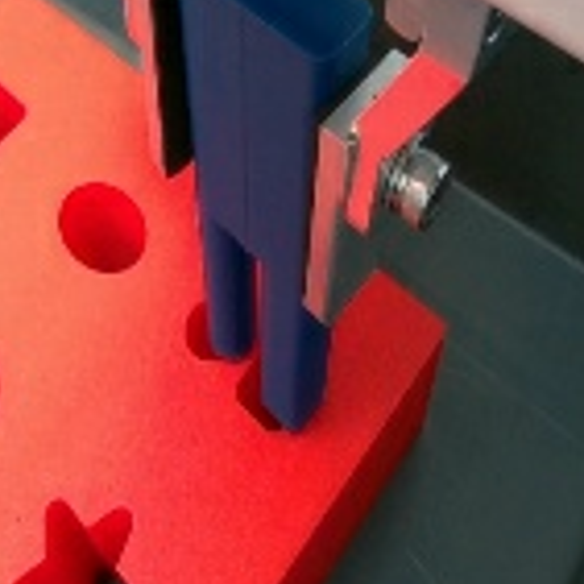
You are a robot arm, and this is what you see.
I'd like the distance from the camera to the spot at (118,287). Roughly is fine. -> approx. 21 cm
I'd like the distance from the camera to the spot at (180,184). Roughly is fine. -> approx. 23 cm
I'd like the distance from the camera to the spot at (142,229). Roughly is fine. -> approx. 23 cm
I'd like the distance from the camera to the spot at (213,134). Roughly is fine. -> approx. 14 cm
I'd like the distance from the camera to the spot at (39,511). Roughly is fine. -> approx. 18 cm
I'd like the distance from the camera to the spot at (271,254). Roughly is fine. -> approx. 14 cm
